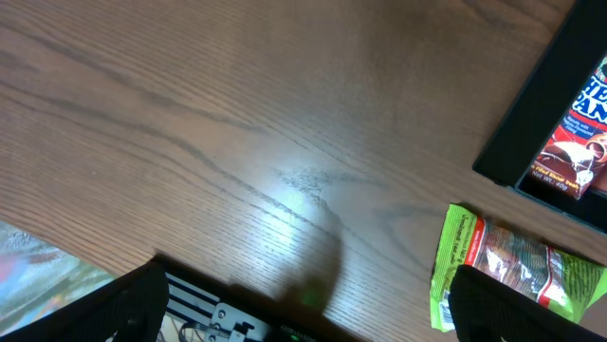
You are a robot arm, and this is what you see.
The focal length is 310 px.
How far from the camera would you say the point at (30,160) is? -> 0.400m.
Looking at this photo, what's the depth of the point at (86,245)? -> 0.413m.
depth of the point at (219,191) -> 0.365m.
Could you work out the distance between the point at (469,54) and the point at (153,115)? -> 0.347m.
